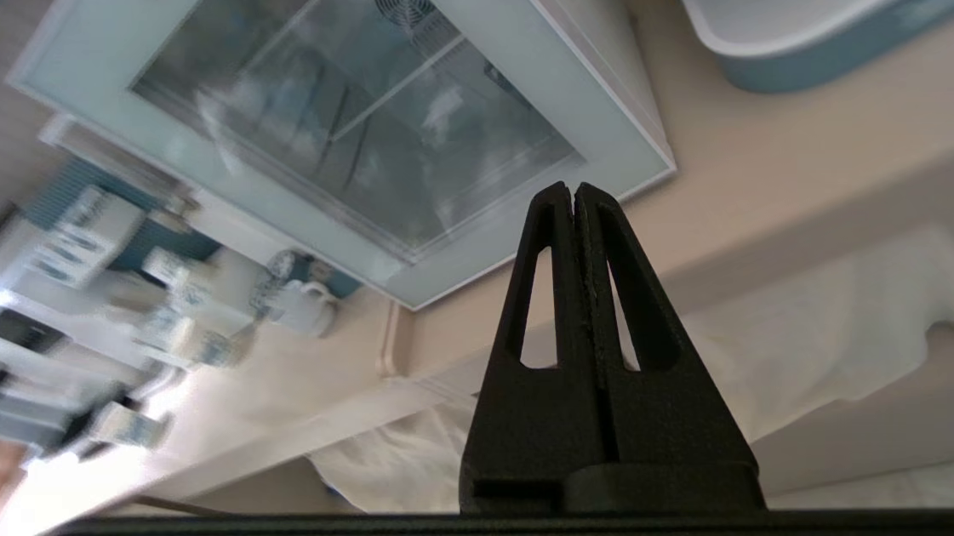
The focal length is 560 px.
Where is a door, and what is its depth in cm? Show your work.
Position in the image: (525, 86)
Edge pixels: (77, 117), (659, 117)
Span in the image = 659 − 77 = 582 px
Real span ≈ 53.5 cm
Depth = focal length × real span / span in the image = 560 × 53.5 / 582 = 51.5 cm
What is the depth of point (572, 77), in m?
0.477
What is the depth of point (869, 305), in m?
0.721
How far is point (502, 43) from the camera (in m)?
0.455
